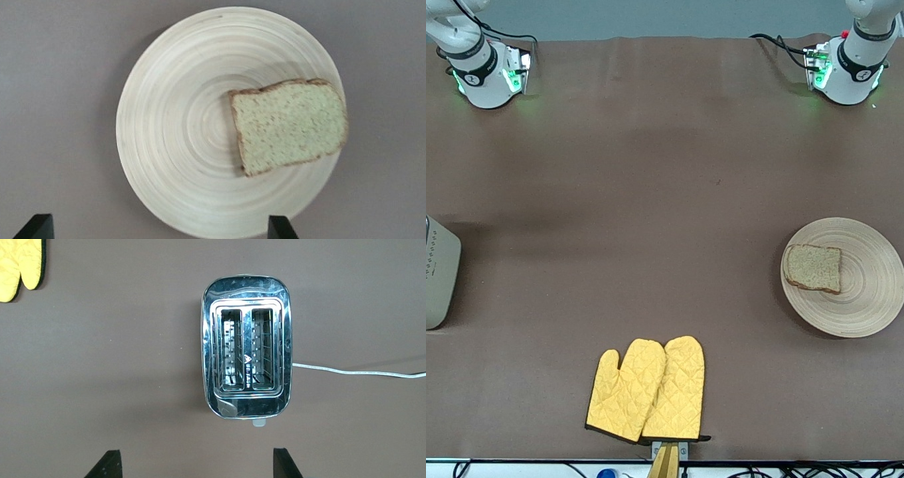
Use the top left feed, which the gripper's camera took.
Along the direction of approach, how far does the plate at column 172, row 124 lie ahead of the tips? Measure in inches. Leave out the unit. 12.0
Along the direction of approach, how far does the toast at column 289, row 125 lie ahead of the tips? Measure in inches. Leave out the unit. 12.2
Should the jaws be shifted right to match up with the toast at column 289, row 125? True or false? true
